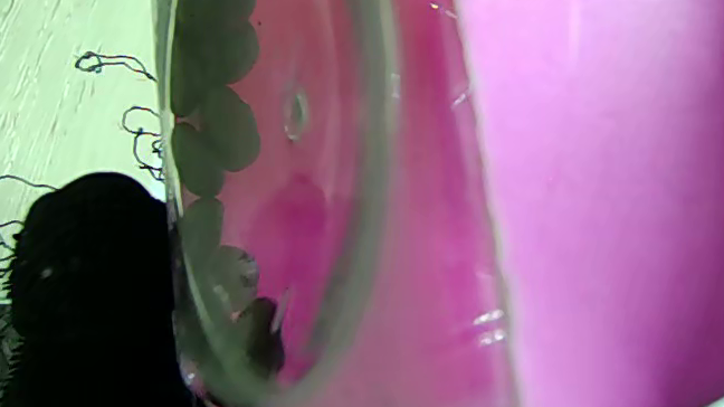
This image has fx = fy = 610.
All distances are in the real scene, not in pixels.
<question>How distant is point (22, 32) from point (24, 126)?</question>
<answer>I'd say 1.7 in.</answer>
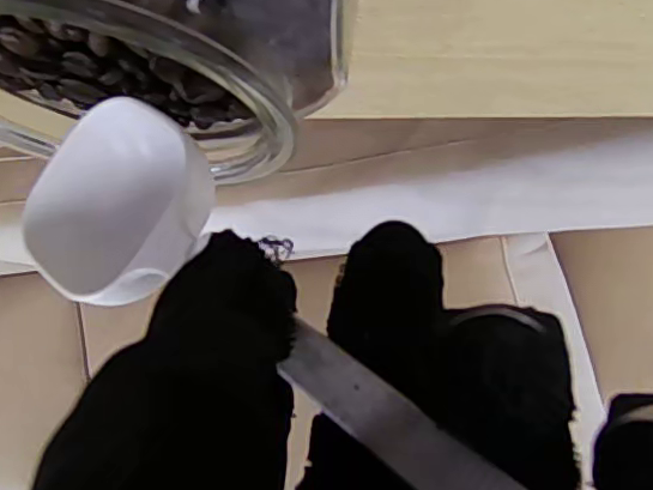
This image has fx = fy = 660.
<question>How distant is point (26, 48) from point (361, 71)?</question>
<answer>I'd say 10.8 in.</answer>
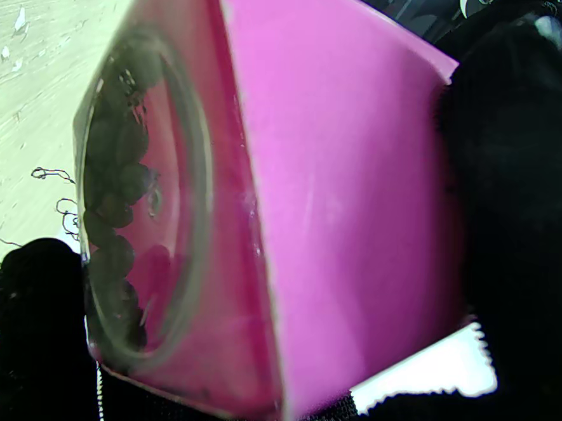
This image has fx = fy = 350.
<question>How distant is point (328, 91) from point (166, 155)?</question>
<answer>I'd say 1.3 in.</answer>
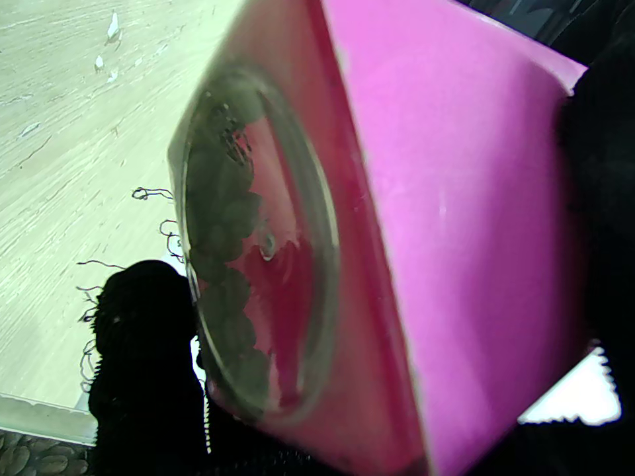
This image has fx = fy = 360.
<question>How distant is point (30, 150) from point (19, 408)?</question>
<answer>I'd say 5.3 in.</answer>
